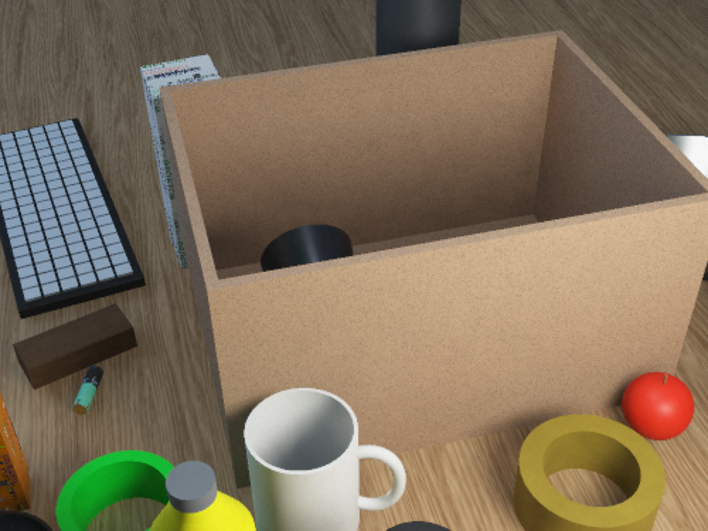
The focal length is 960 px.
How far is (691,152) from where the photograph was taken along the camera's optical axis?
44.93 inches

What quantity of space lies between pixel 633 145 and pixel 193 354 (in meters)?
0.451

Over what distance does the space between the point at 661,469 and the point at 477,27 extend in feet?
2.917

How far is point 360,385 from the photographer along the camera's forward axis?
764 mm

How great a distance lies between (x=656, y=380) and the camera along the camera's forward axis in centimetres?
81.9

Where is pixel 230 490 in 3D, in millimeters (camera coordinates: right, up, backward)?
(-104, -190, -801)

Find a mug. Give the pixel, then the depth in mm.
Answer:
(316, 497), 697 mm

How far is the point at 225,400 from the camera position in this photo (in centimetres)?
73.4

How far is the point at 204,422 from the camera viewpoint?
0.860 meters

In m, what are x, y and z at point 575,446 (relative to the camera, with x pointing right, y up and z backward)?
(0.184, -0.151, -0.797)

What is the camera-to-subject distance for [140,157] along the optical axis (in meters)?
1.204

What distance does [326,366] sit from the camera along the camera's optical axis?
0.740 metres

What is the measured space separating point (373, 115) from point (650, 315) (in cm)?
33.5

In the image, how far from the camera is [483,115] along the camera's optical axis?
3.258 feet

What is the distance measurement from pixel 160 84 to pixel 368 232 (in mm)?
275
